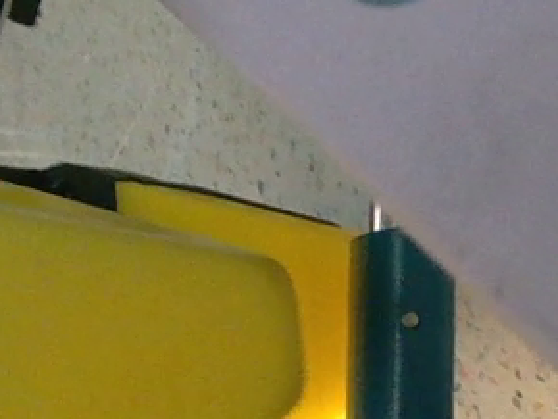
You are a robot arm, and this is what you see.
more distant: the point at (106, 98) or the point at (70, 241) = point at (106, 98)
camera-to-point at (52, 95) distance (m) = 0.396
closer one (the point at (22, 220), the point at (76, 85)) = point at (22, 220)
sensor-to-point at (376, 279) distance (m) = 0.083
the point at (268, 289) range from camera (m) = 0.071
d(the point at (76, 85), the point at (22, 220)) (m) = 0.314
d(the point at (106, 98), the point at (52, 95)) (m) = 0.074
